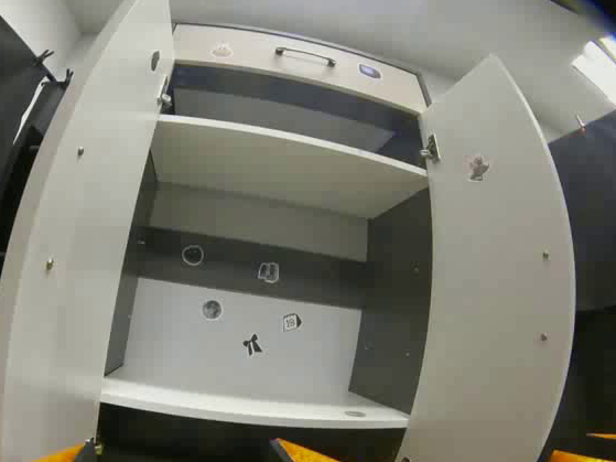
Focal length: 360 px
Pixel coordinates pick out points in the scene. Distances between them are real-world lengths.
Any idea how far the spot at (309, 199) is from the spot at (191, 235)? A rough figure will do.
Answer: About 28 cm
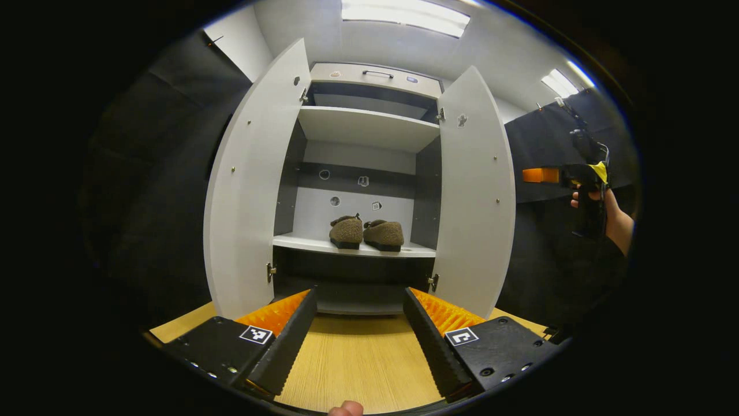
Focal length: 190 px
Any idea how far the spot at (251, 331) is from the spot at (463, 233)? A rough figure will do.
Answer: About 44 cm
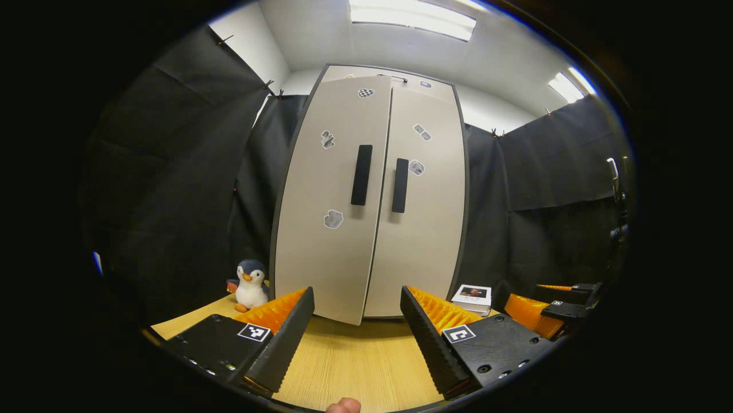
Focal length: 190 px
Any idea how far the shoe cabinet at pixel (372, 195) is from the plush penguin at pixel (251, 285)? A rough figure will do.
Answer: About 51 cm
